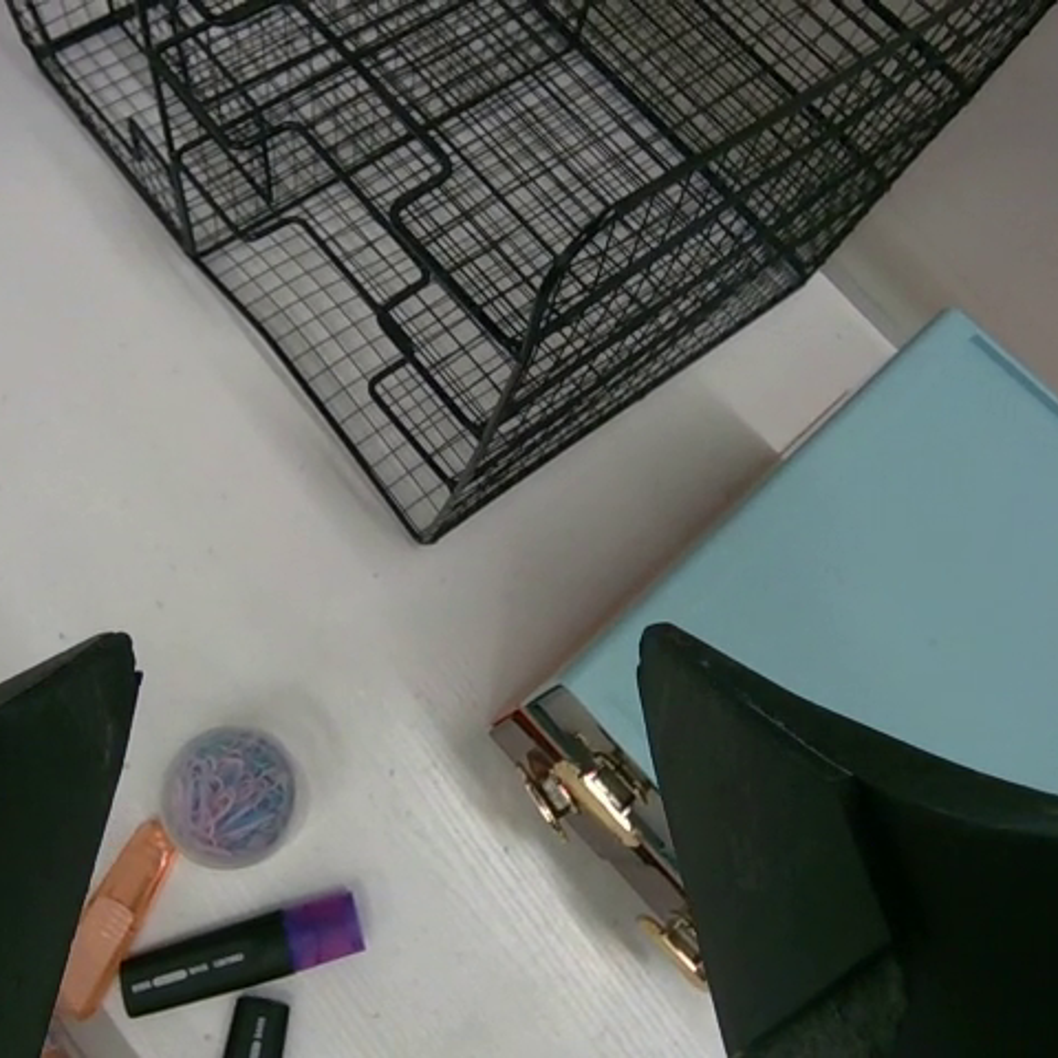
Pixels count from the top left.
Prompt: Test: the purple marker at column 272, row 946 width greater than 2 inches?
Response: no

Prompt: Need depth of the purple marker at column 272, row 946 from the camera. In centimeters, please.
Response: Along the camera's viewing axis, the purple marker at column 272, row 946 is 37.6 centimeters out.

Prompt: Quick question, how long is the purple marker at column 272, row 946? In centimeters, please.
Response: End to end, the purple marker at column 272, row 946 spans about 10.4 centimeters.

